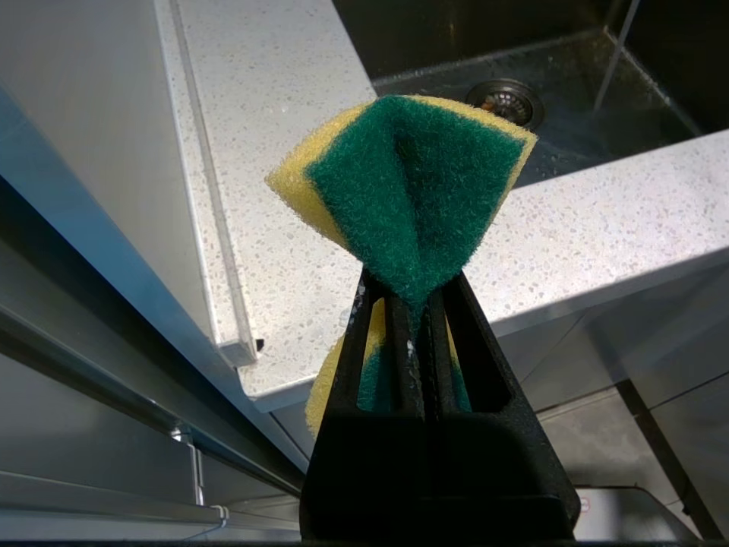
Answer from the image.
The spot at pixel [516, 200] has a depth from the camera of 15 inches.
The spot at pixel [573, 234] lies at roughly 15 inches from the camera.
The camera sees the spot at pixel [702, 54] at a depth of 26 inches.
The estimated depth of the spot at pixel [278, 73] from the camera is 18 inches.
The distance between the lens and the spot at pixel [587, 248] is 14 inches.
